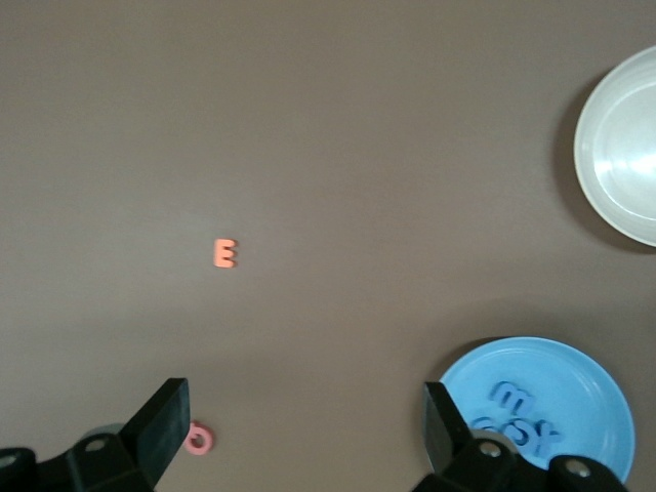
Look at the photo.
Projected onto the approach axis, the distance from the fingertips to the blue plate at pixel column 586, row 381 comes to 8.9 inches.
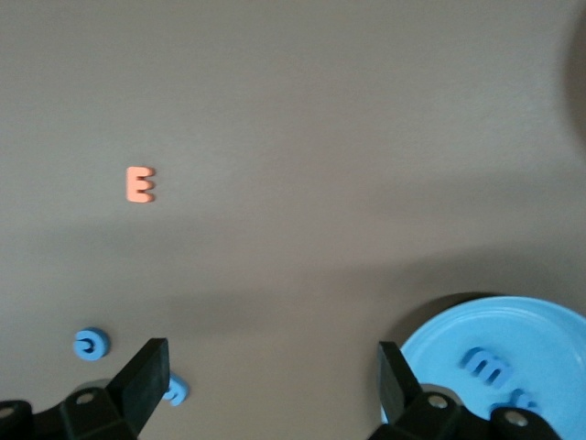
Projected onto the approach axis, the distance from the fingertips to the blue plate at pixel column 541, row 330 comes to 5.1 inches.
